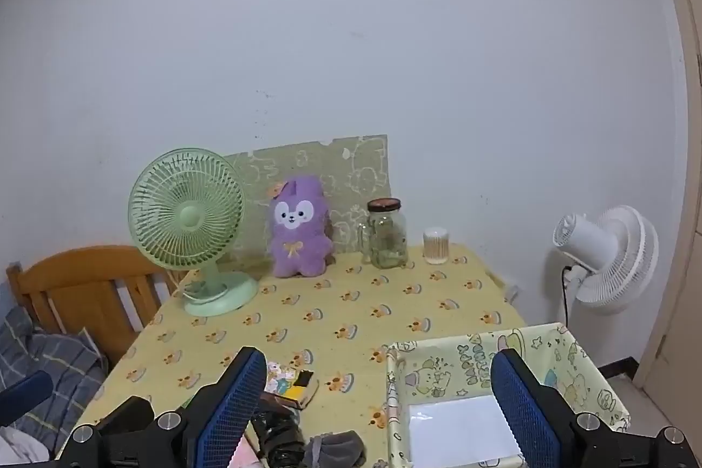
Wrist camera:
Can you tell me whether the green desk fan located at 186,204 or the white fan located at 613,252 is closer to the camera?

The green desk fan, by the look of it.

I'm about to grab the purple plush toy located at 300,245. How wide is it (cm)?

It measures about 11.9 cm.

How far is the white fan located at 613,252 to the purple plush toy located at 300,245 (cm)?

My estimate is 73.3 cm.

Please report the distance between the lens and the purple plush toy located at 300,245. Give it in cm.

69.7 cm from the camera.

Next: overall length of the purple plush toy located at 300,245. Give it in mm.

I make the purple plush toy located at 300,245 about 223 mm.

